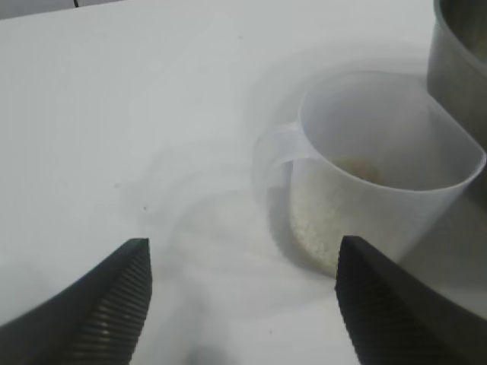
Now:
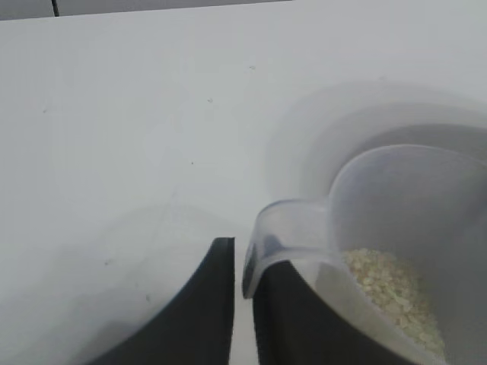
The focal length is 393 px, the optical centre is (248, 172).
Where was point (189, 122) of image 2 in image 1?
[178, 88]
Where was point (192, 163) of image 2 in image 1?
[179, 120]
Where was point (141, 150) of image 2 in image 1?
[138, 112]
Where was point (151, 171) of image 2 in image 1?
[145, 128]
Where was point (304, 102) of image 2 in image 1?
[279, 65]
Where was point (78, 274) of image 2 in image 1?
[90, 202]
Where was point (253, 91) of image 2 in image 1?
[235, 59]
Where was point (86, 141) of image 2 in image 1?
[94, 108]
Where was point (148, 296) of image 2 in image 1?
[141, 215]
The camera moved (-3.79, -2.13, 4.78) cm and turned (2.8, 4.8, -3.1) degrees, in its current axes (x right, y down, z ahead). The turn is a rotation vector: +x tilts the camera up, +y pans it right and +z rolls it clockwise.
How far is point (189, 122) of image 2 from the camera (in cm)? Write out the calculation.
Match in image 1: (178, 88)
Lens distortion: small
Without the rotation = (178, 88) rotated by (-2.8, -4.8, 3.1) degrees = (148, 102)
Shift in x = 148 − 189 = -41 px
Pixels from centre = 148 − 248 = -100 px
Depth = (focal length × move right − pixels from centre × move ahead) / shift = (393 × (-3.79) − (-100) × 4.78) / (-41) = (-1489.47 − (-478)) / (-41) = -1011.47 / (-41) = 24.7 cm
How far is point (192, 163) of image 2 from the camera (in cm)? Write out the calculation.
Match in image 1: (179, 120)
Lens distortion: small
Without the rotation = (179, 120) rotated by (-2.8, -4.8, 3.1) degrees = (147, 134)
Shift in x = 147 − 192 = -45 px
Pixels from centre = 147 − 248 = -101 px
Depth = (focal length × move right − pixels from centre × move ahead) / shift = (393 × (-3.79) − (-101) × 4.78) / (-45) = (-1489.47 − (-482.78)) / (-45) = -1006.69 / (-45) = 22.4 cm
